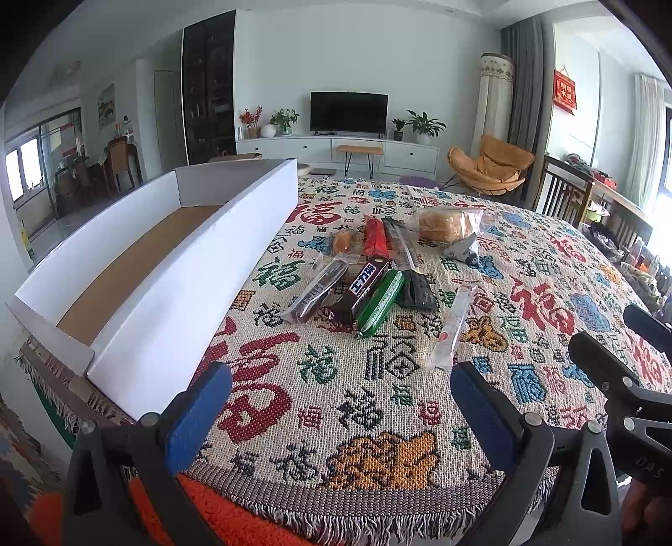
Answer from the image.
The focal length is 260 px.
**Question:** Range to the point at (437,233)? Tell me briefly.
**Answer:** Roughly 36.9 cm from the viewpoint.

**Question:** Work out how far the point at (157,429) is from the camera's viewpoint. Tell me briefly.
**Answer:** Depth: 5.6 cm.

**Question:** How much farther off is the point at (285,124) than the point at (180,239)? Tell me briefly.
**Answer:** By about 216.6 cm.

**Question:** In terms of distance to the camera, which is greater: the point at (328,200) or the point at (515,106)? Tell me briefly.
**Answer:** The more distant is the point at (515,106).

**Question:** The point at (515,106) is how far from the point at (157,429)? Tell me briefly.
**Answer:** The distance is about 321.1 cm.

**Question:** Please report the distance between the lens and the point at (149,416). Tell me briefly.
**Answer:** The camera is 6.0 cm from the point at (149,416).

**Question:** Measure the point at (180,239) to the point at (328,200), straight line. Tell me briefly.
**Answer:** 31.9 cm

